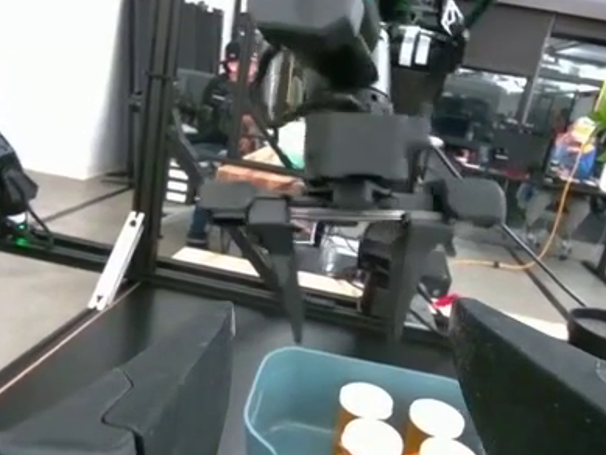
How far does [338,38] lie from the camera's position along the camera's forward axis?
0.833ft

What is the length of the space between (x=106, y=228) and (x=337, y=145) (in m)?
3.327

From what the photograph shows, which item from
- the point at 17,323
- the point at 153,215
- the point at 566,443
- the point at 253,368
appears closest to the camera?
the point at 566,443

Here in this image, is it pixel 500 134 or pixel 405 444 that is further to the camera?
pixel 500 134

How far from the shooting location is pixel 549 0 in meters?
3.986

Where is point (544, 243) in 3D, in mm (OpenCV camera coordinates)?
(2047, 138, 4251)

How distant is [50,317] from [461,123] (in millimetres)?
3468

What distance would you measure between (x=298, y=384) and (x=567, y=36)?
4541mm

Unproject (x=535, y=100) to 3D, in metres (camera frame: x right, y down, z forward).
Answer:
(1.945, -1.063, 4.219)

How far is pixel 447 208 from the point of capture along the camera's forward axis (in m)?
0.304

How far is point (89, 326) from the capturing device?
61.4cm

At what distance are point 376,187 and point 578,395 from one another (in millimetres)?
238

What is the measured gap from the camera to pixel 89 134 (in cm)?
402.8

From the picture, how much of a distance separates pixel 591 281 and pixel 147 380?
4.494 meters

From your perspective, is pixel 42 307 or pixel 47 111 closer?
pixel 42 307

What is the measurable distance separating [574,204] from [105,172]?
392.8 cm

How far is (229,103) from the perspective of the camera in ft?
6.589

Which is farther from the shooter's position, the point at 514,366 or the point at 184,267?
the point at 184,267

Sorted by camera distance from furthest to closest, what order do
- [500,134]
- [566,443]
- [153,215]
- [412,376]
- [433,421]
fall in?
[500,134]
[153,215]
[412,376]
[433,421]
[566,443]

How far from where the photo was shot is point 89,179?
13.626ft

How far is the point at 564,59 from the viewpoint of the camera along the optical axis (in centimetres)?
413.1

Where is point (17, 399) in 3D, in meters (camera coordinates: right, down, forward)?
(-0.264, 0.159, 0.463)

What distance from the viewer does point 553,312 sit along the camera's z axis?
313.0 centimetres
